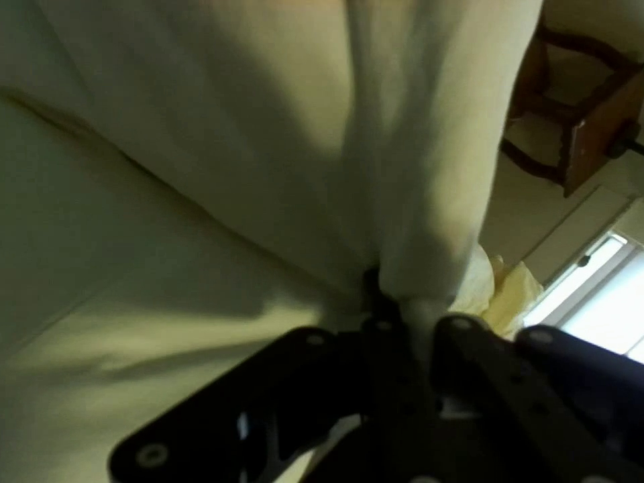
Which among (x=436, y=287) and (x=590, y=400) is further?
(x=436, y=287)

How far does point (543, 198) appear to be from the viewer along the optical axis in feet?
6.977

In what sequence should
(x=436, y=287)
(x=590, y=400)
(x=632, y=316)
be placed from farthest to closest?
(x=632, y=316)
(x=436, y=287)
(x=590, y=400)

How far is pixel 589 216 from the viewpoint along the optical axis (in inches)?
80.26

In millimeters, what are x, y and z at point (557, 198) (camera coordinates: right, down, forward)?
(992, -180, 2104)

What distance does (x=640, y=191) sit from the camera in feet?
6.540

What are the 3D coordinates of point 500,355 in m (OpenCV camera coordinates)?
(0.038, 0.025, 0.108)

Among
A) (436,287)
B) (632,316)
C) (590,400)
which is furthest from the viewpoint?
(632,316)

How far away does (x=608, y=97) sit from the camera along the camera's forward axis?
1.691 metres

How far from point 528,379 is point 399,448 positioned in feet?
0.119

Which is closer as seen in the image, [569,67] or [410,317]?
[410,317]

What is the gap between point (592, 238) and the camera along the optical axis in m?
2.009

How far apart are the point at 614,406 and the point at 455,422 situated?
0.038m

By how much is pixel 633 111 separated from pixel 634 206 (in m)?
0.376

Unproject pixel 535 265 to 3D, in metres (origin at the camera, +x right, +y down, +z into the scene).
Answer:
(0.886, 0.102, 2.069)

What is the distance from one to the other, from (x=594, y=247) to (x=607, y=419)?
84.81 inches

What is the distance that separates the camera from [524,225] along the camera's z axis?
2.131 metres

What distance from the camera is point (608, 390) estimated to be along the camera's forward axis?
10.6 centimetres

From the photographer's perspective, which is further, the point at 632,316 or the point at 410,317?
the point at 632,316

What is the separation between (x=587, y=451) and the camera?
0.076m

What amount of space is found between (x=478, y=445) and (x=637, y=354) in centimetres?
219.7

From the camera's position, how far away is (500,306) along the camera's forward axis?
1.445 metres

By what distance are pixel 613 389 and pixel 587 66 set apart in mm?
2175
